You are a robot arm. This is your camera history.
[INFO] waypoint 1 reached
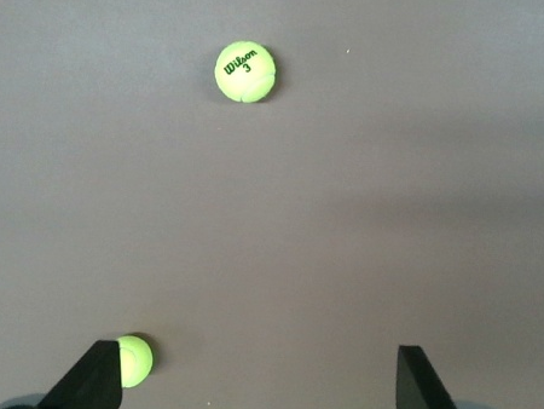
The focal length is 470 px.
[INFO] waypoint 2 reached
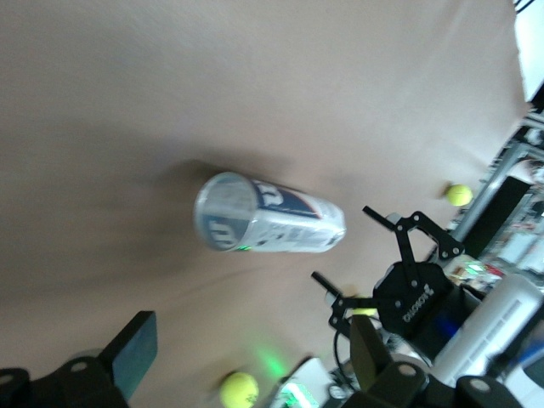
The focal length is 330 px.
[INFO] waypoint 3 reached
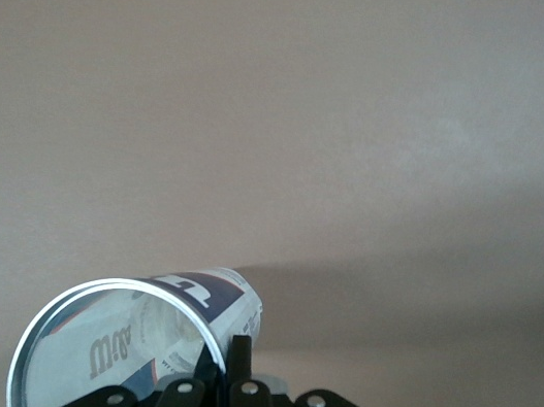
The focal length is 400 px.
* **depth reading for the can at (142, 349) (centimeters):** 20.2
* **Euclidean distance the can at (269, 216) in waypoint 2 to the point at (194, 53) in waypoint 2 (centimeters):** 14.4
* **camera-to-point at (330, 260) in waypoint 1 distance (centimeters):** 62.5
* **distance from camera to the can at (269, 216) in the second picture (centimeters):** 29.3
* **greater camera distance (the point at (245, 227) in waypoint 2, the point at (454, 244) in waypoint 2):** point at (454, 244) in waypoint 2
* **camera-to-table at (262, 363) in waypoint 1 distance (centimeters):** 67.4
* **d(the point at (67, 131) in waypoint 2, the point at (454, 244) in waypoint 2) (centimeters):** 39.9
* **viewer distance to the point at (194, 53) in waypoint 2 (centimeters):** 24.8
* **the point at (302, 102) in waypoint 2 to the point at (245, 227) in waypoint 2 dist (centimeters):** 16.4
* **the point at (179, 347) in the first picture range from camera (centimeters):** 67.8
